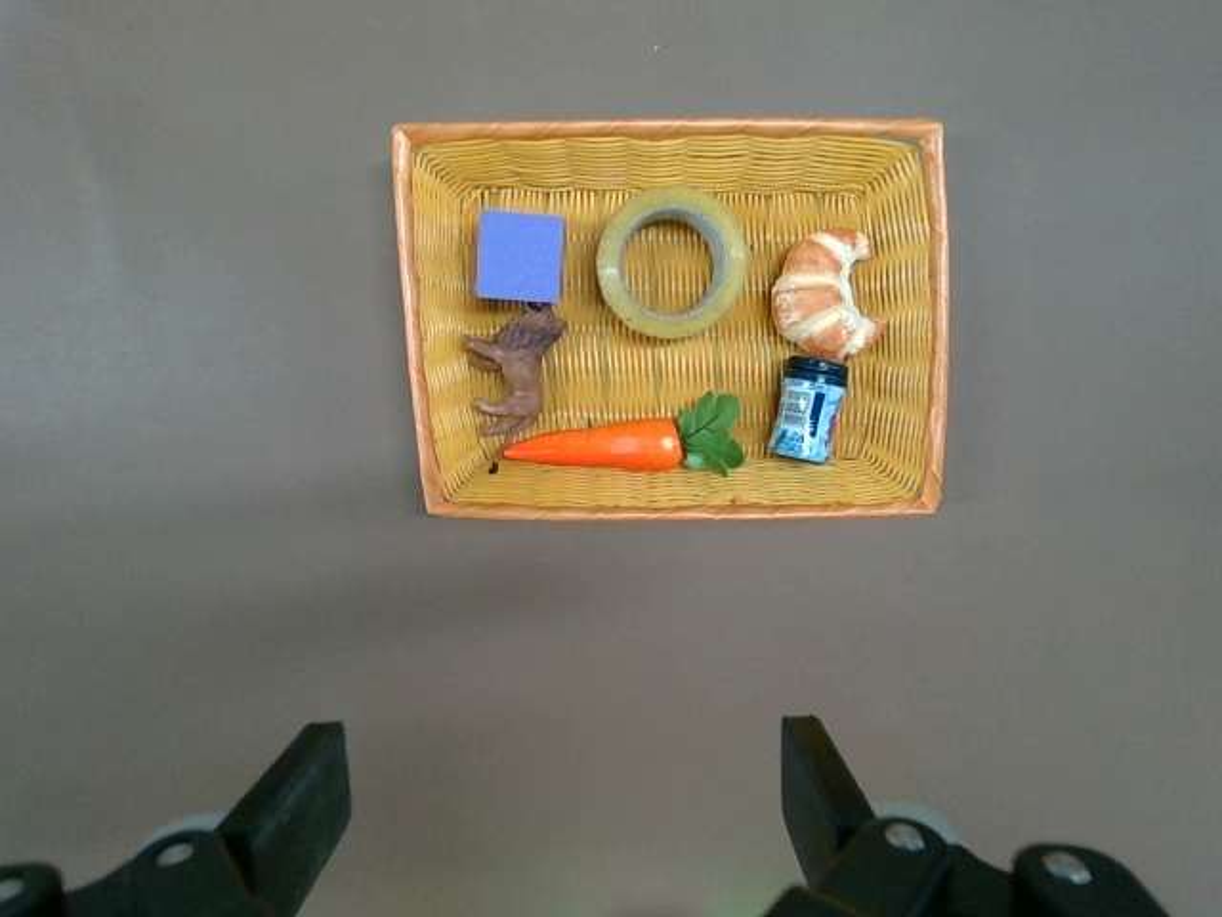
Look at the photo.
Real-world size, the purple cube located at (520, 256) vs the basket located at (791, 180): the larger one is the basket.
Since the basket located at (791, 180) won't move, the purple cube located at (520, 256) must go to the right in the image to meet it.
To get the basket located at (791, 180) to the position of the tape located at (676, 201), move it in camera terms 90mm to the left, 24mm down and 20mm back.
